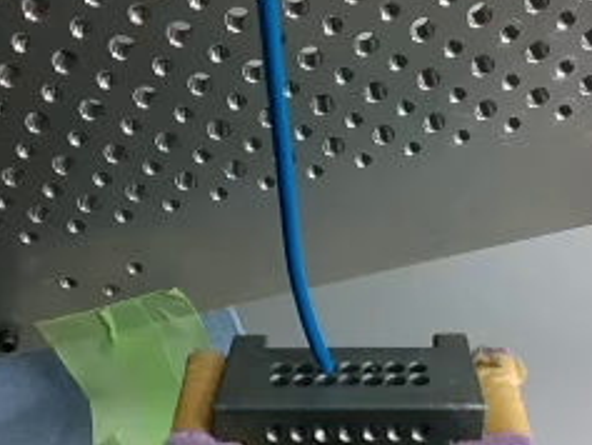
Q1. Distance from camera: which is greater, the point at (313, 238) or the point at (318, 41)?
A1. point at (313, 238)

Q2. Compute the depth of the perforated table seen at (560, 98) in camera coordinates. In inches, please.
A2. 11.2

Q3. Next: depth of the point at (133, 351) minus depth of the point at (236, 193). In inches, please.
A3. 2.3

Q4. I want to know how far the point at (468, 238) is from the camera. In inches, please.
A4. 13.1

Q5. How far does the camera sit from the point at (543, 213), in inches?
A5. 12.8

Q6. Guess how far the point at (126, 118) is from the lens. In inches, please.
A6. 11.0

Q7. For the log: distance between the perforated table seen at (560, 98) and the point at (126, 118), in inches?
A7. 6.4

